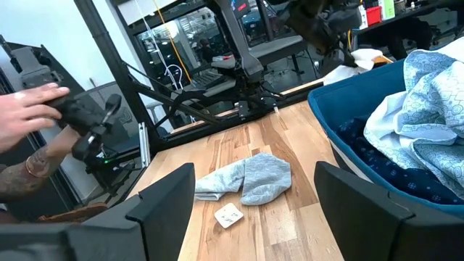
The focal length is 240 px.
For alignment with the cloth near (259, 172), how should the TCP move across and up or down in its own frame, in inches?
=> 1.1 right, 6.4 down
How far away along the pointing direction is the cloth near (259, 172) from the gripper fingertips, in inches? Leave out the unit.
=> 10.6
